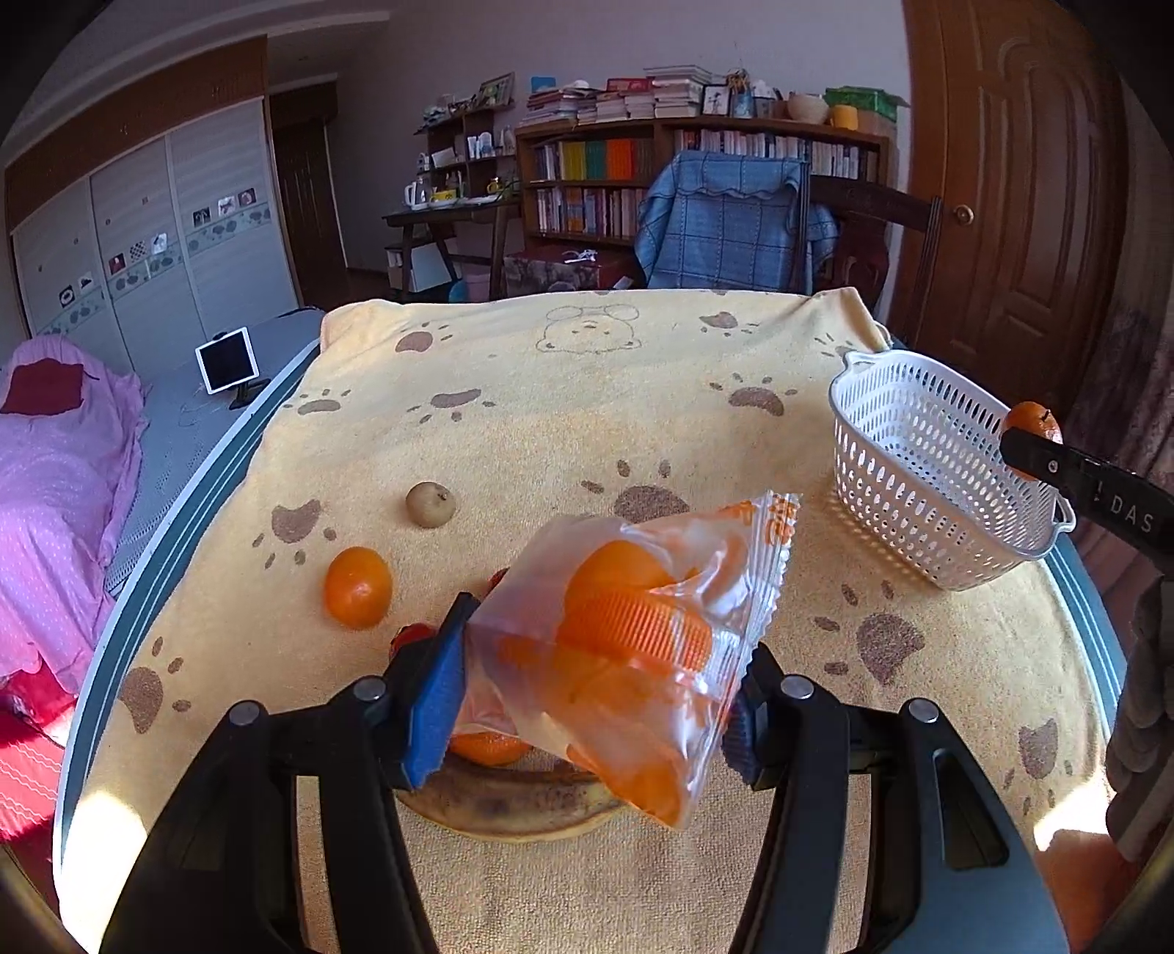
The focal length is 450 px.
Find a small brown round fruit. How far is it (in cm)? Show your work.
Location: (430, 501)
Edges: (425, 481), (437, 527)
Size in pixels = √((437 − 425)² + (527 − 481)²) = 48 px
Actual size ≈ 2.7 cm
Distance from the camera = focal length × actual size / size in pixels = 450 × 2.7 / 48 = 25.3 cm
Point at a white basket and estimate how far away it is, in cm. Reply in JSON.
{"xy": [894, 465], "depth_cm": 17.6}
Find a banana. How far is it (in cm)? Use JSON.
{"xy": [475, 800], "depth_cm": 12.6}
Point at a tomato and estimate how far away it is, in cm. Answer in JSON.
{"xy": [356, 594], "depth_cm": 19.2}
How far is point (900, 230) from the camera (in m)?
1.030
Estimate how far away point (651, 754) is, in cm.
7.5
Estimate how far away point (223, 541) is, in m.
0.235
